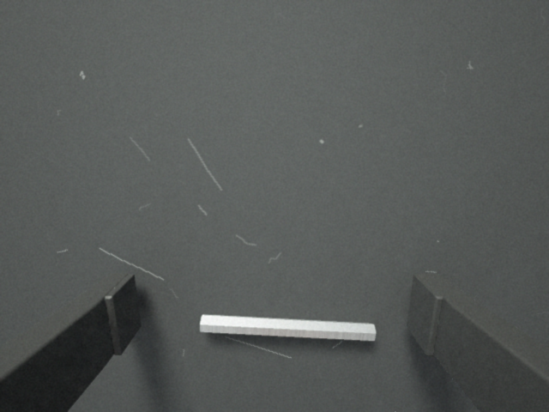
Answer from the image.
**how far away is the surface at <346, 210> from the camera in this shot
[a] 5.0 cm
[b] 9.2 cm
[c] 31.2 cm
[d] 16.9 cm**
[b]

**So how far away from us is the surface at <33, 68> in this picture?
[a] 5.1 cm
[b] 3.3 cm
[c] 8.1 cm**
[c]

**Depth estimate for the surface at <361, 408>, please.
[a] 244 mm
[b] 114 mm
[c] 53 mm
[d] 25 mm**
[b]

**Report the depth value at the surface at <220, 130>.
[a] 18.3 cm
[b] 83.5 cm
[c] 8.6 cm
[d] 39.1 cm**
[c]

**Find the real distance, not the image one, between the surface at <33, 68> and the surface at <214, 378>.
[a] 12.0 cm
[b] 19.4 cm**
[a]

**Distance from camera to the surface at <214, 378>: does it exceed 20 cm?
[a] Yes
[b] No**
[b]

